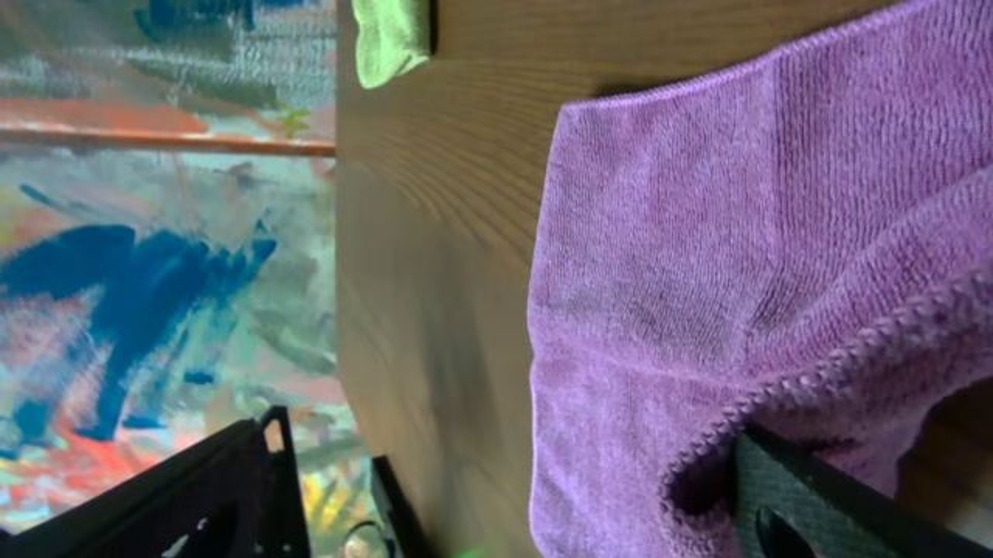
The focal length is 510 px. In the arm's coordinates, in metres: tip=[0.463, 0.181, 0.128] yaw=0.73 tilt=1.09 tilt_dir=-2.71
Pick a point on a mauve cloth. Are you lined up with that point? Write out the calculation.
Mauve cloth: at (764, 268)
Spot straight below the gripper: (861, 356)
Gap right in the image ≈ -0.035 m
Gap up in the image ≈ 0.024 m
Image right, in the arm's axes = (cos(yaw), sin(yaw)) = (cos(0.73), sin(0.73)) = (0.745, 0.667)
Image up, in the arm's axes = (-sin(yaw), cos(yaw)) = (-0.667, 0.745)
Move = gap right * image right + gap up * image up = -0.035 * (0.745, 0.667) + 0.024 * (-0.667, 0.745) = (-0.042, -0.005) m
Target = tip + move = (0.463, 0.181) + (-0.042, -0.005) = (0.421, 0.176) m
Distance to move = sqrt((-0.042)^2 + (-0.005)^2) = 0.042 m
Lined up (within 0.02 m)? 0.042 >= 0.02, so no
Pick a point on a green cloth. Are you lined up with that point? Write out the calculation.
Green cloth: at (405, 48)
Spot straight below the gripper: (861, 356)
Gap right in the image ≈ -0.380 m
Gap up in the image ≈ 0.177 m
Image right, in the arm's axes = (cos(yaw), sin(yaw)) = (cos(0.73), sin(0.73)) = (0.745, 0.667)
Image up, in the arm's axes = (-sin(yaw), cos(yaw)) = (-0.667, 0.745)
Move = gap right * image right + gap up * image up = -0.380 * (0.745, 0.667) + 0.177 * (-0.667, 0.745) = (-0.401, -0.122) m
Target = tip + move = (0.463, 0.181) + (-0.401, -0.122) = (0.062, 0.059) m
Distance to move = sqrt((-0.401)^2 + (-0.122)^2) = 0.419 m
Lined up (within 0.02 m)? 0.419 >= 0.02, so no
